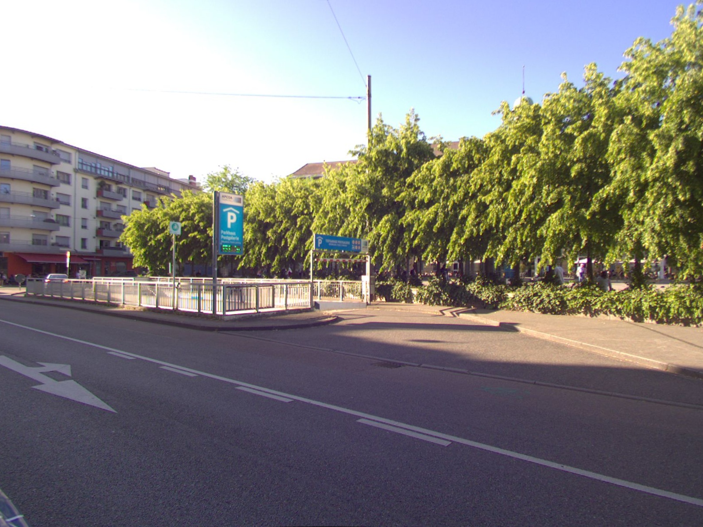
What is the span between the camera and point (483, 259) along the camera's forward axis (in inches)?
714

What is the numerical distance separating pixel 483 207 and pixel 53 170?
2344 inches

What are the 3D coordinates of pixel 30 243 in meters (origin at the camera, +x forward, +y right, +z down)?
(52.10, -39.71, -2.36)

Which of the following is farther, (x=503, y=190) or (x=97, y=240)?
(x=97, y=240)

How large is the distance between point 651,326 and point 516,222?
5.11 meters

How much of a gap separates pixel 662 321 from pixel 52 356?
14.6 m

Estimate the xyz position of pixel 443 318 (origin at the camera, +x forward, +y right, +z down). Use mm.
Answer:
(14696, 3013, 1768)

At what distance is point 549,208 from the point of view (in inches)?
578

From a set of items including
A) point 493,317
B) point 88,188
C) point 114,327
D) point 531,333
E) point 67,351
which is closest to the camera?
point 67,351

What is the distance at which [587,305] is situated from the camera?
13.8 meters

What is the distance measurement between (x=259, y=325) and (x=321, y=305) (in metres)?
8.84

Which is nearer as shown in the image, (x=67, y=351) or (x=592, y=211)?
(x=67, y=351)

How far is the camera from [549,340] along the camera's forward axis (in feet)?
33.6

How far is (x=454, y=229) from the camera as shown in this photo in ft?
56.9

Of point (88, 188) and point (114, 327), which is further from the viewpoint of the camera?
point (88, 188)

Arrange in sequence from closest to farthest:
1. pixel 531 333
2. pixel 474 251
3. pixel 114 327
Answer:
pixel 531 333
pixel 114 327
pixel 474 251

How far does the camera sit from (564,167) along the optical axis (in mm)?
13860

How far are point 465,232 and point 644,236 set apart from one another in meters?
5.57

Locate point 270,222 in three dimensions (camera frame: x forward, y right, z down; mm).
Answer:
(27499, -5102, -2500)

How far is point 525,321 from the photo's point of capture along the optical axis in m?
12.9

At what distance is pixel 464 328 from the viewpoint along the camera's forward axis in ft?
39.5

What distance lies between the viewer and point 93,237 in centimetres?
6189

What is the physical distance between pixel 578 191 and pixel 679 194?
8.65 feet
